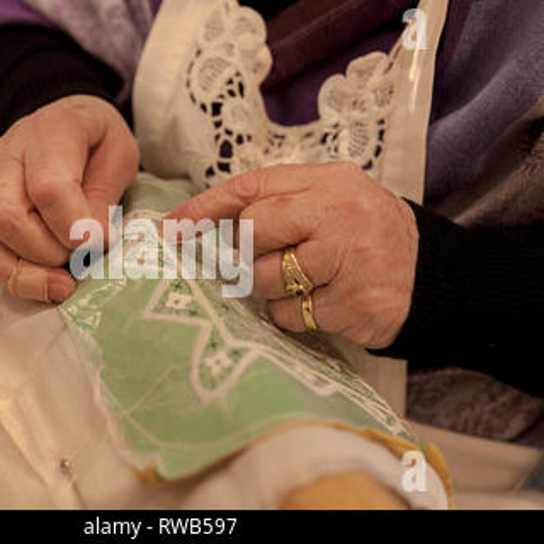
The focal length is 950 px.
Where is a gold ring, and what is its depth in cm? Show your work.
Location: (294, 276)
Opposite edges: (286, 249), (301, 294)
Size in the image = sqrt((301 - 286)^2 + (294 - 249)^2) = 47 px
Real size ≈ 2.5 cm
Depth = focal length * real size / size in the image = 950 * 2.5 / 47 = 50.5 cm
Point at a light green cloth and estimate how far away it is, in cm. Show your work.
Location: (204, 362)
Opposite edges: (72, 298), (412, 437)
Size in the image = sqrt((412 - 72)^2 + (437 - 298)^2) = 367 px
Real size ≈ 17.1 cm
Depth = focal length * real size / size in the image = 950 * 17.1 / 367 = 44.3 cm
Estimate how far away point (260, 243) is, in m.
0.484
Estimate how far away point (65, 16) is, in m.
0.687
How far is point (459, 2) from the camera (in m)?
0.540
